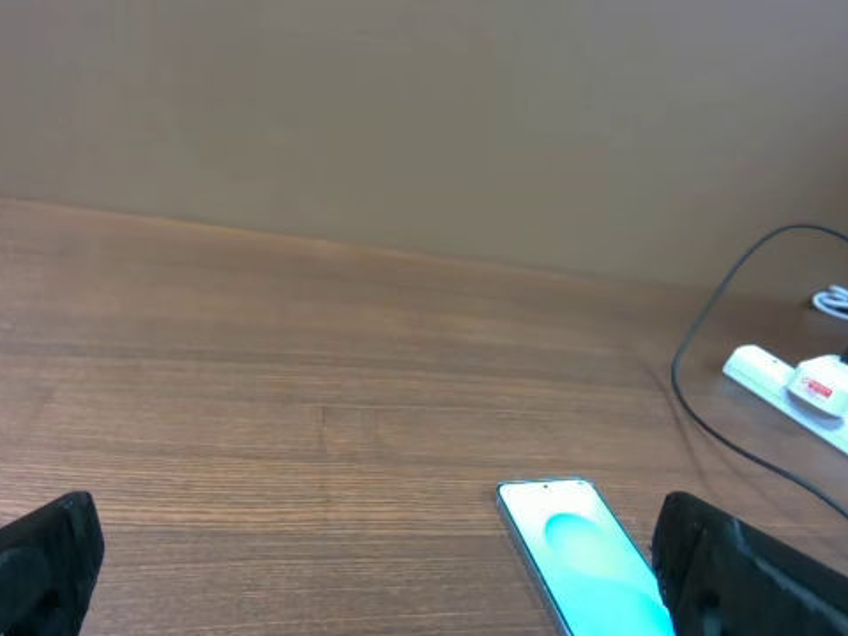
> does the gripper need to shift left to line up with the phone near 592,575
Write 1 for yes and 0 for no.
0
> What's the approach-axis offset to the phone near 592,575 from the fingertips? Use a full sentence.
The forward distance from the fingertips along the gripper's axis to the phone near 592,575 is 0.141 m.
